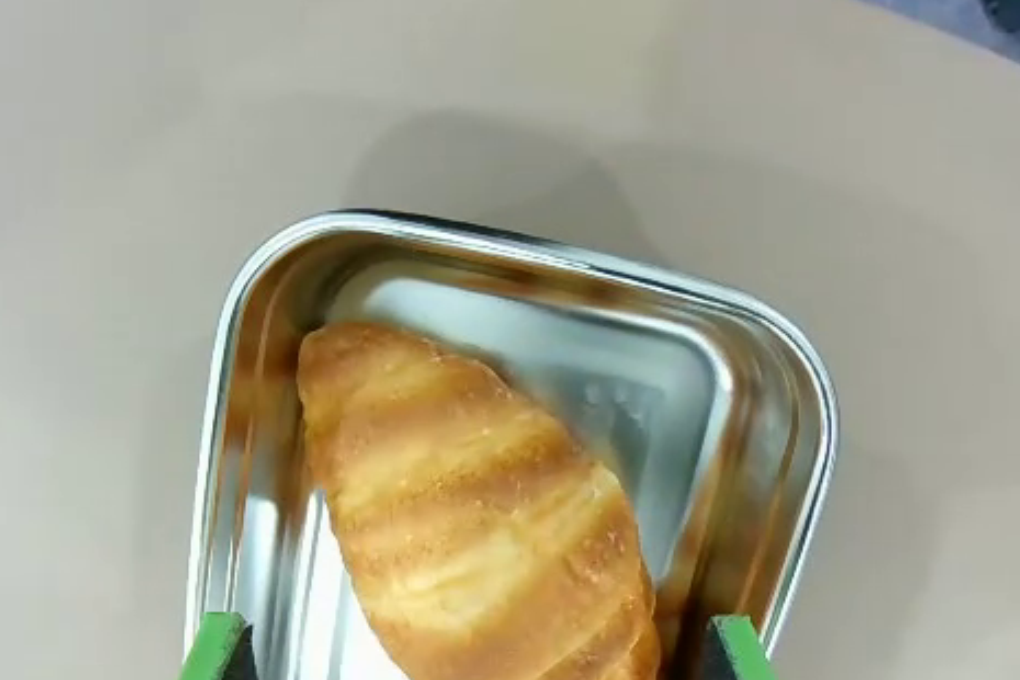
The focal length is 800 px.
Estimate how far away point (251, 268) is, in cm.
14.7
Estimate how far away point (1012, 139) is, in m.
0.177
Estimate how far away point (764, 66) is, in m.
0.182
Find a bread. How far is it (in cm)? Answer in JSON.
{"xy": [488, 536], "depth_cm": 16.8}
